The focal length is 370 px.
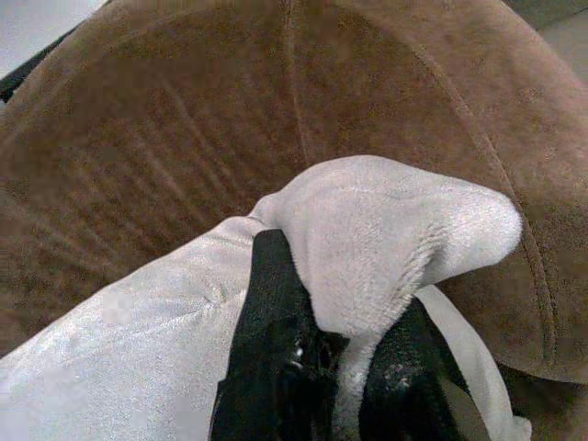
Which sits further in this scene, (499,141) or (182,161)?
(182,161)

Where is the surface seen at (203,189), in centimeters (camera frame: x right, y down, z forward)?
(-12.0, -3.5, 48.9)

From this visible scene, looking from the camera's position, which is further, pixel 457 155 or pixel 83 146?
pixel 83 146

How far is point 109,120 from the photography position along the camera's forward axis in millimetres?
459

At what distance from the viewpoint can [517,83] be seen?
257 millimetres

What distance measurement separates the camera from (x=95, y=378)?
0.312ft

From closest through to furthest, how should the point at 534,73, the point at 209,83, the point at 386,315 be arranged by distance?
1. the point at 386,315
2. the point at 534,73
3. the point at 209,83

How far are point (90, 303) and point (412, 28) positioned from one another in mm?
298

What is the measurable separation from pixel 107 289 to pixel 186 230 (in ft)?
1.372

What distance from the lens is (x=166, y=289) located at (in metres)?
0.106

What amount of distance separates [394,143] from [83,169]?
402mm

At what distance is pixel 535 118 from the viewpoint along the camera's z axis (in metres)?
0.249

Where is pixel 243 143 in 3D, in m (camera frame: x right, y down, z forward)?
(-0.061, -0.087, 0.449)

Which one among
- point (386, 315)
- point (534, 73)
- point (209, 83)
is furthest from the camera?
point (209, 83)

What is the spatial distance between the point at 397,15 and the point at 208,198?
0.311 metres

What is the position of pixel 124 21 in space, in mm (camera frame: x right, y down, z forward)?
(-186, -212, 404)

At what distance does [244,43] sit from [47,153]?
1.011ft

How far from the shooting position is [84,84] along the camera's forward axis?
44.6cm

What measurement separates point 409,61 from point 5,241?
570mm

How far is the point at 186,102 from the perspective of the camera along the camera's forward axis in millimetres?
433

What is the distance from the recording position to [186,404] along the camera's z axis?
8.6 cm

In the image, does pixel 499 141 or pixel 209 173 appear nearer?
pixel 499 141

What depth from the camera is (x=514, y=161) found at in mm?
255
